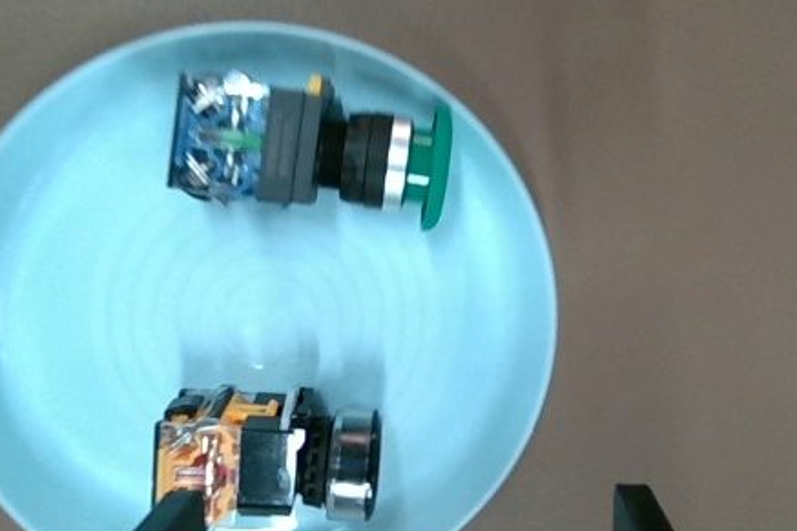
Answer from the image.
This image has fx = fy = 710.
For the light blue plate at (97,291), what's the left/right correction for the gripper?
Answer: Something like 105 millimeters to the left.
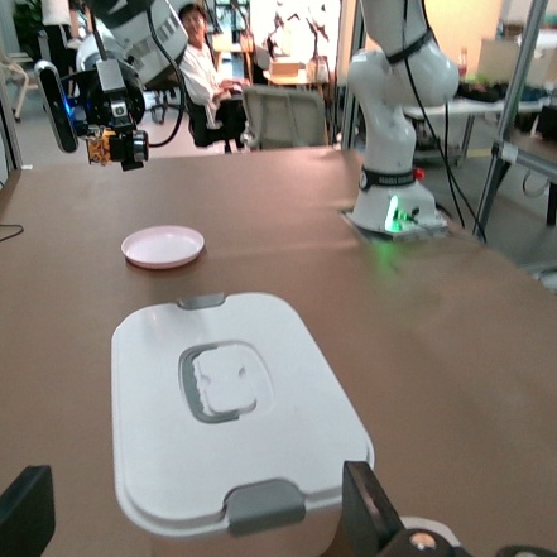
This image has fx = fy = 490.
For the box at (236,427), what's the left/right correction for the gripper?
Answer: Something like 15 millimeters to the right.
